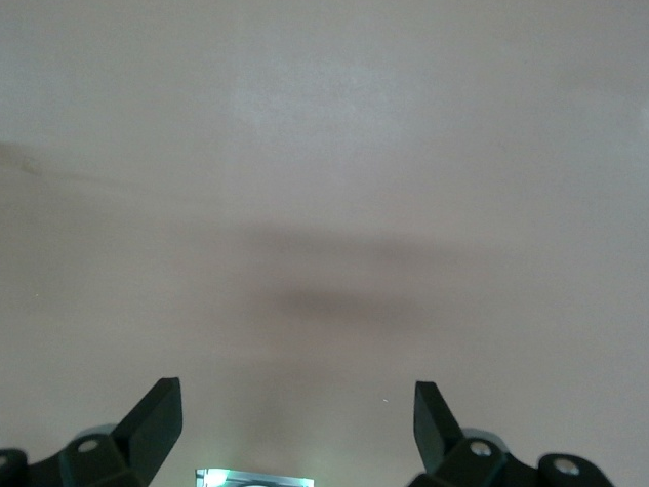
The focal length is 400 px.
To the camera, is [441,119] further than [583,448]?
No

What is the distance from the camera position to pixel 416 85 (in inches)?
20.63

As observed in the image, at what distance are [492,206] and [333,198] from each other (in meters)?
0.222

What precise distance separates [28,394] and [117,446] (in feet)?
2.227

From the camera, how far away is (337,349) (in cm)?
59.6

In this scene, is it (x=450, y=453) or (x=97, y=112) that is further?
(x=97, y=112)

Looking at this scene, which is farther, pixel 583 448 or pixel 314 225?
pixel 583 448

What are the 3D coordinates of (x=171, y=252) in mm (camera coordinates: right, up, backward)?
(-221, -13, -574)

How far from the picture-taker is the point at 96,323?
1.961ft

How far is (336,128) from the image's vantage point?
21.14 inches

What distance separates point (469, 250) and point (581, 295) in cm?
18.3

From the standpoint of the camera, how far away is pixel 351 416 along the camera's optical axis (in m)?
0.617

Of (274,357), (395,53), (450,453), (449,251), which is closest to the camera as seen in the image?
(450,453)

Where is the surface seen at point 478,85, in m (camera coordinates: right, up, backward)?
(0.204, 0.209, -0.522)

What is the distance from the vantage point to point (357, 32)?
0.514 meters

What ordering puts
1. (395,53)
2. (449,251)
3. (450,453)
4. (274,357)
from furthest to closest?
(274,357) > (449,251) > (395,53) > (450,453)

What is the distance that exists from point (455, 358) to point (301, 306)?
0.804ft

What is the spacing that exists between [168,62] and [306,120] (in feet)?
0.649

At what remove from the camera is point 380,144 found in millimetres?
539

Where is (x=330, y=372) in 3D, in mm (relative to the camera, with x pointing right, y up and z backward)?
(9, -197, -604)

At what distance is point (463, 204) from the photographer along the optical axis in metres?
0.552

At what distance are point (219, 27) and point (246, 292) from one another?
362mm

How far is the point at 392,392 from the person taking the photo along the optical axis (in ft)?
1.993
